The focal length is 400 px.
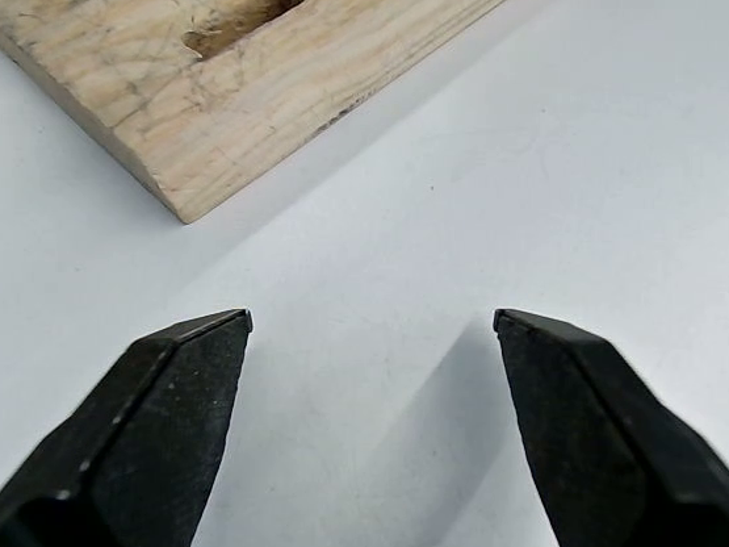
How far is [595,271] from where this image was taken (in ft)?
0.37

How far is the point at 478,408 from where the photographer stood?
9.4 centimetres

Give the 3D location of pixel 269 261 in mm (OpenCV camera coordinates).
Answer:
(-27, -3, 116)

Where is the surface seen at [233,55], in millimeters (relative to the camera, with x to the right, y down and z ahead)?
(-35, -57, 111)

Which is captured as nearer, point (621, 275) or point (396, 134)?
point (621, 275)

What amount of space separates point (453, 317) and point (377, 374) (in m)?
0.03

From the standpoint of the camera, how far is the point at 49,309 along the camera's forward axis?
0.11 metres

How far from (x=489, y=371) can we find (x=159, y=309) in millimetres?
89

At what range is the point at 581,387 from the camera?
6.1 centimetres

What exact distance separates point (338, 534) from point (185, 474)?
3.4cm

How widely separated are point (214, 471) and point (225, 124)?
3.58 inches

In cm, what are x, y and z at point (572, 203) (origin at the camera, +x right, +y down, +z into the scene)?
(6.5, -2.2, 12.5)

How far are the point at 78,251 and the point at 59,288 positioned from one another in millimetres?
12

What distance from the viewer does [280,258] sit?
0.383 ft

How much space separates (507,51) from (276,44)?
9.4 cm

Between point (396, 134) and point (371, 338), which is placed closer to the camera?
point (371, 338)

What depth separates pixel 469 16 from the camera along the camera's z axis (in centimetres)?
16.5

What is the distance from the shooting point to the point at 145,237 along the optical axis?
122 millimetres

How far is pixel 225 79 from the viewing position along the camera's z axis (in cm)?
11.2

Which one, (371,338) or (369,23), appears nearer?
(371,338)

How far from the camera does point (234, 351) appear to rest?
0.10 meters
